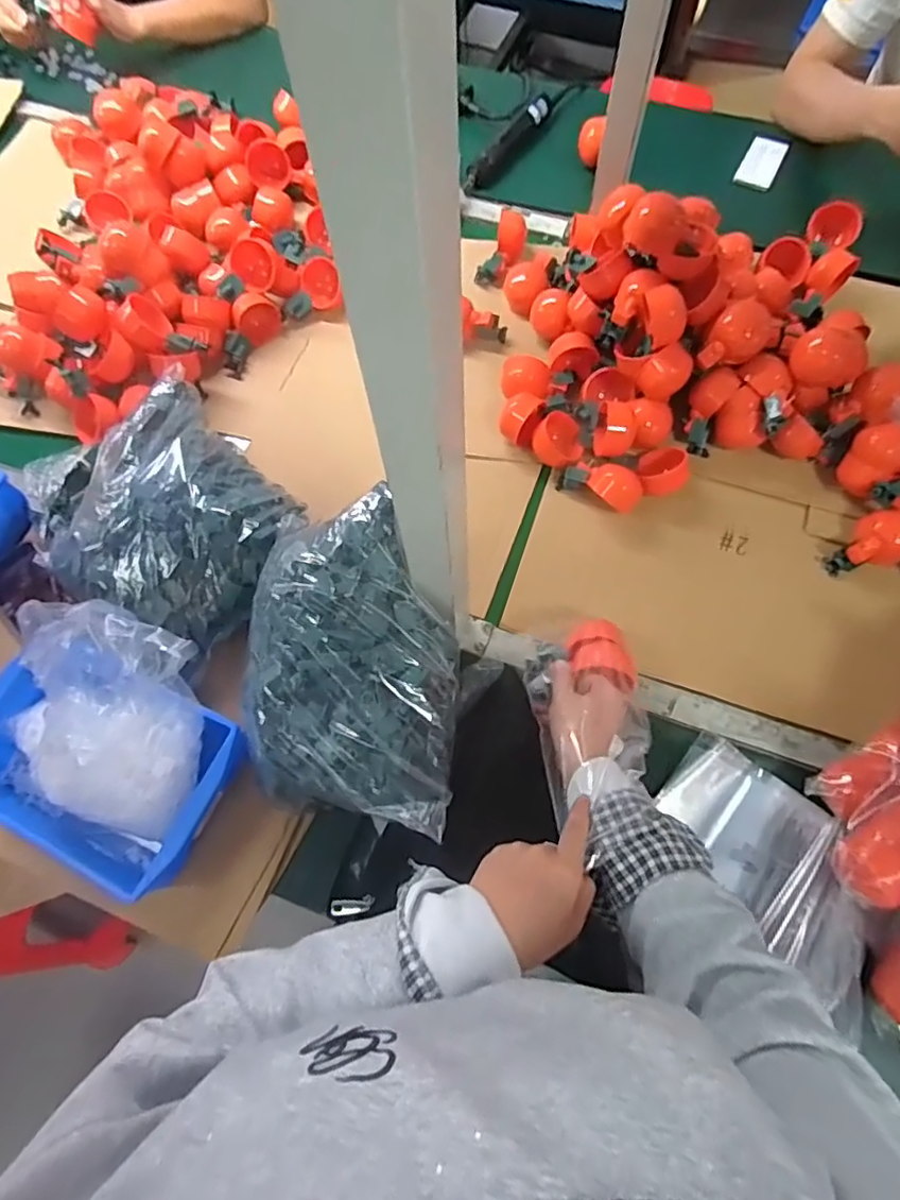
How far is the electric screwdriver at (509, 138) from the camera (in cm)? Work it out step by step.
Edges: (552, 97), (468, 192)
Physical span parallel to the image plane ~ 19.4 cm
Span in the image = sqrt((552 - 468)**2 + (192 - 97)**2) = 127 px
Focal length ~ 620 px
Depth = focal length * physical span / span in the image = 620 * 19.4 / 127 = 94.7 cm
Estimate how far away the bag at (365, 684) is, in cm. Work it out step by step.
Edges: (378, 485), (351, 812)
Physical span parallel to the image plane ~ 29.1 cm
Span in the image = sqrt((378 - 351)**2 + (812 - 485)**2) = 328 px
Depth = focal length * physical span / span in the image = 620 * 29.1 / 328 = 55.0 cm
